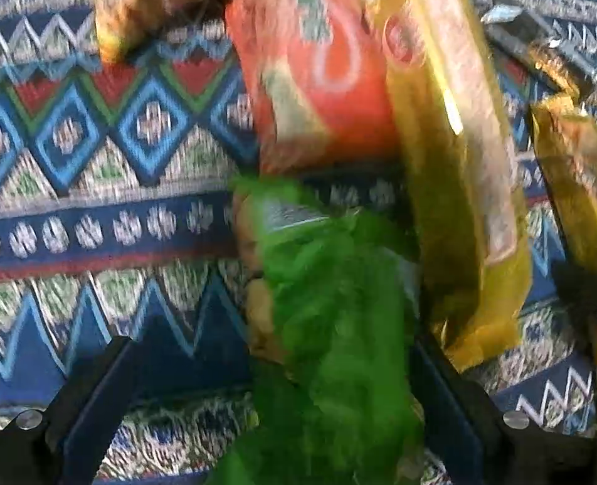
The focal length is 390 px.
Estimate the real-world distance between the long yellow pack @ (x=449, y=115) and the green snack bag @ (x=330, y=378). In cm, please. A rough figure will do. Reply in plain English.
Answer:
That's roughly 9 centimetres.
Figure out whether the green snack bag @ (x=330, y=378) or the surface at (x=139, y=450) is nearer the camera. Reply in plain English.
Answer:
The green snack bag @ (x=330, y=378) is closest.
How far off is the surface at (x=64, y=307) from whoever took this picture, in cm? A rough figure will do. Reply in plain English.
Answer:
Looks like 12 centimetres.
What's the z-distance of the round patterned table @ (x=54, y=165) from the camera, in cm? A rough figure will do. Reply in plain English.
Answer:
Close to 12 centimetres.
Is it the surface at (x=163, y=125) or the surface at (x=23, y=278) that's closer to the camera? Reply in plain English.
Answer:
The surface at (x=23, y=278) is closest.
In this image, is the orange bag @ (x=324, y=64) over 24 centimetres away from the camera?
Answer:
No.
what depth is the long yellow pack @ (x=449, y=115) at
In cm, please. A rough figure will do. Reply in plain English.
Answer:
That's 11 centimetres.
distance camera the surface at (x=430, y=85)
In cm, please. A rough figure will do. Reply in plain English.
Answer:
Approximately 11 centimetres.
